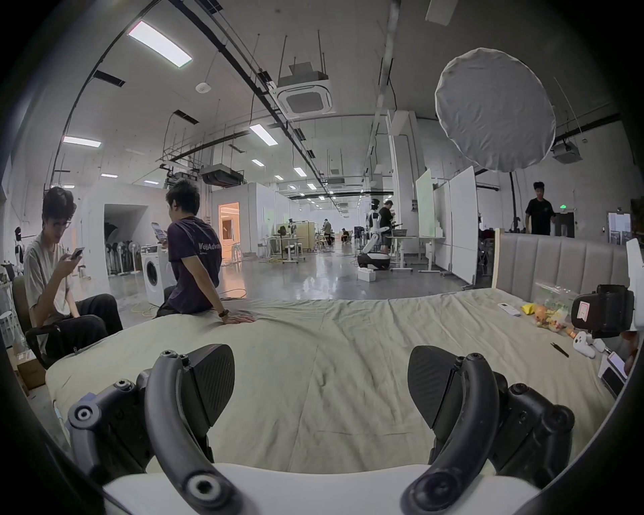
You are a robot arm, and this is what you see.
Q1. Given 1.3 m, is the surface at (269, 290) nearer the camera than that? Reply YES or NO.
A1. NO

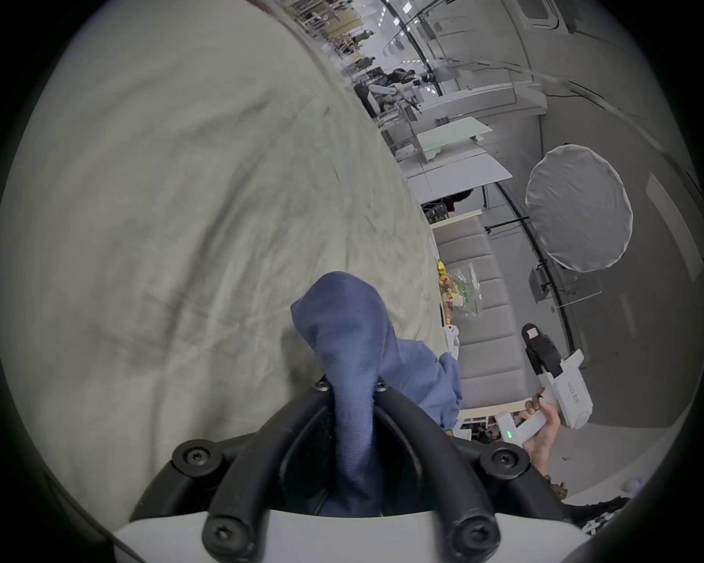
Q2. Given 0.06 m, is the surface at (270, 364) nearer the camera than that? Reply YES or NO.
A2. NO

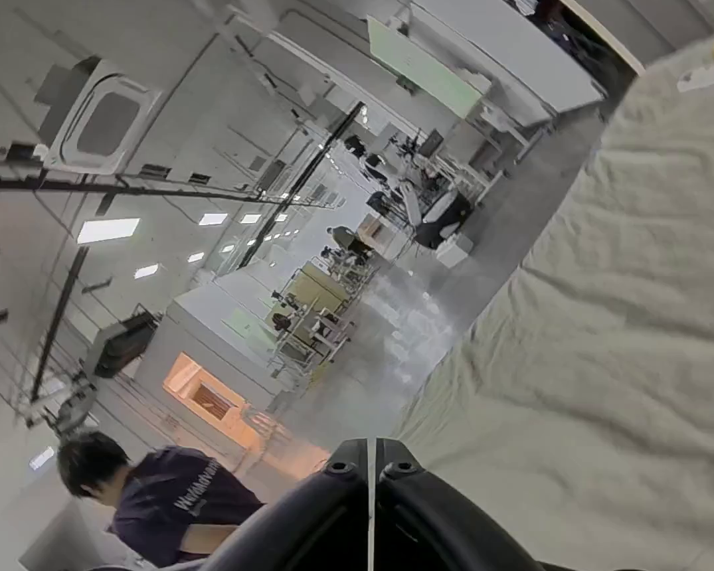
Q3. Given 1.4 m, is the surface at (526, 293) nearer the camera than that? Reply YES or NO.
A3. YES

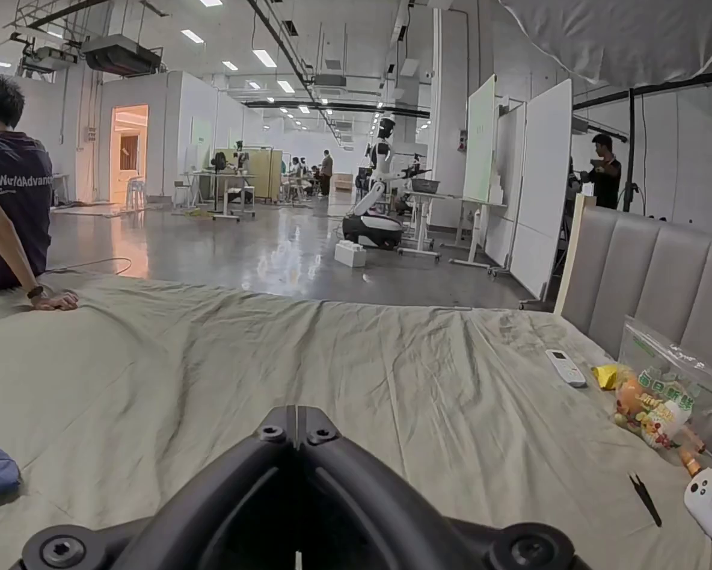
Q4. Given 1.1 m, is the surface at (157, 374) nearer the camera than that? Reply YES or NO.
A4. YES

